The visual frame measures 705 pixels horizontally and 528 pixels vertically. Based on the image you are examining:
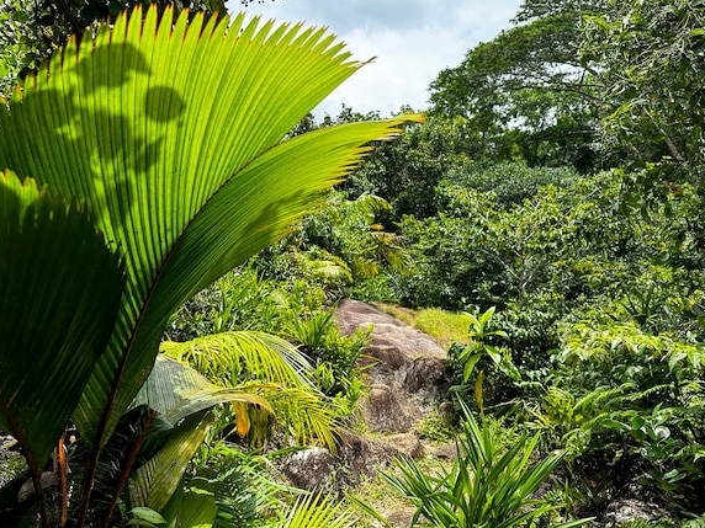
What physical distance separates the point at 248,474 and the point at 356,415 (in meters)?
2.06

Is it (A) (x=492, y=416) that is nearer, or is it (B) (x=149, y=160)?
(B) (x=149, y=160)

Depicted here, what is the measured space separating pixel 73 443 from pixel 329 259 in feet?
25.2

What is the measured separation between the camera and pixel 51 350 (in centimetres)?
93

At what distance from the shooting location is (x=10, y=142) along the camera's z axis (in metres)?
0.99

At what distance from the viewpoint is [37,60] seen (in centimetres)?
236

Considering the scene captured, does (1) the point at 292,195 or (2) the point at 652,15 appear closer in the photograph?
(1) the point at 292,195

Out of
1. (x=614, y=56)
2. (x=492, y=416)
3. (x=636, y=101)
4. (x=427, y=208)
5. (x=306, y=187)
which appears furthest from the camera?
(x=427, y=208)

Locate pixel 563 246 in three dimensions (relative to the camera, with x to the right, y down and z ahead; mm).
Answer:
(2996, -244, 6650)

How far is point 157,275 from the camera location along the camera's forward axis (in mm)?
1115

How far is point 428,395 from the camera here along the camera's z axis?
234 inches

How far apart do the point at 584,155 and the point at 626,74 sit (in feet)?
58.1

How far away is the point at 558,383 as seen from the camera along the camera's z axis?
4145mm

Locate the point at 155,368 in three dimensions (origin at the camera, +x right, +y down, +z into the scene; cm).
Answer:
(-82, 44, 199)

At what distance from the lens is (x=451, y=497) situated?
7.47 feet

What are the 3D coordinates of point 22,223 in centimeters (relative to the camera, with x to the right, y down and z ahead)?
(-57, -7, 83)

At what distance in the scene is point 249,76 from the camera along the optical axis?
1.02 m

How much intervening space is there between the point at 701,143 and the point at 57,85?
285 cm

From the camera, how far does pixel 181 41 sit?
967mm

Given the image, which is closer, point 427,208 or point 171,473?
point 171,473

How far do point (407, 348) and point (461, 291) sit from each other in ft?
12.4

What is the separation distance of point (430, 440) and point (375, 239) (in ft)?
22.7

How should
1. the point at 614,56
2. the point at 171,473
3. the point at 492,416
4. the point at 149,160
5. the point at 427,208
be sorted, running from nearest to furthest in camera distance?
the point at 149,160
the point at 171,473
the point at 614,56
the point at 492,416
the point at 427,208
